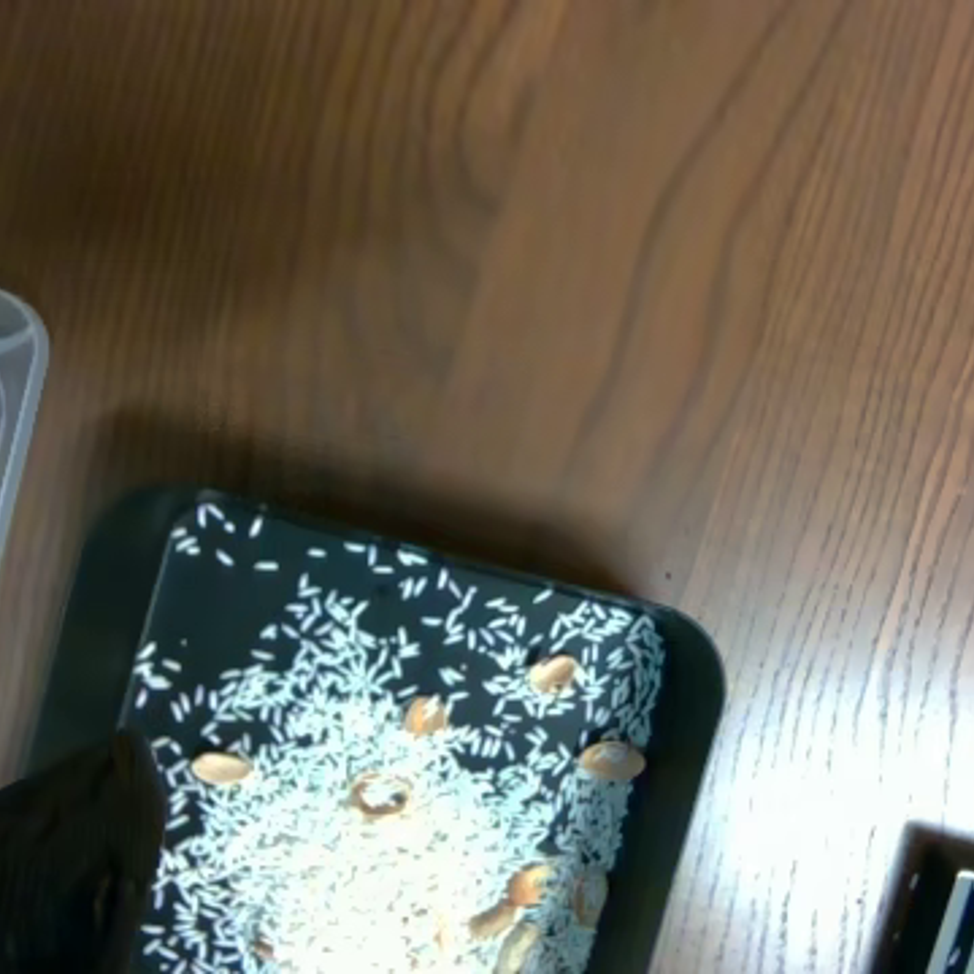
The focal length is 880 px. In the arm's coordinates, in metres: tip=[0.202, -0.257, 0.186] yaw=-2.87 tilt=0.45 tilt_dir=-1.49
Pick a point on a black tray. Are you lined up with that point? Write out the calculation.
Black tray: pixel (87, 702)
Spot straight below the gripper: (524, 594)
Gap right in the image ≈ -0.138 m
Gap up in the image ≈ -0.034 m
Image right, in the arm's axes = (cos(yaw), sin(yaw)) = (cos(-2.87), sin(-2.87)) = (-0.963, -0.268)
Image up, in the arm's axes = (-sin(yaw), cos(yaw)) = (0.268, -0.963)
Move = gap right · image right + gap up · image up = -0.138 · (-0.963, -0.268) + (-0.034) · (0.268, -0.963) = (0.124, 0.070) m
Goal = tip + move = (0.202, -0.257) + (0.124, 0.070) = (0.326, -0.187) m
Distance to move = √(0.124² + 0.070²) = 0.142 m
Lined up (within 0.02 m)? 0.142 ≥ 0.02, so no
